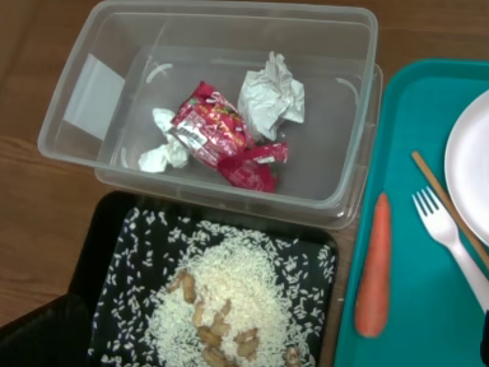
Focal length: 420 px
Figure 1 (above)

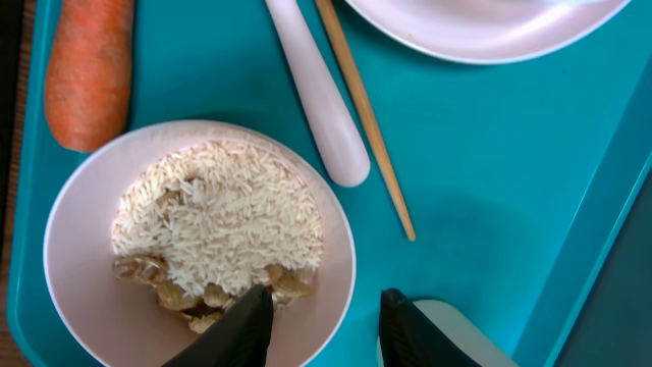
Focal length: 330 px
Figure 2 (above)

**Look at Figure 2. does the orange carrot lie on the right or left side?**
left

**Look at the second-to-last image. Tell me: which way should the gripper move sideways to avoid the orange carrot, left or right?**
left

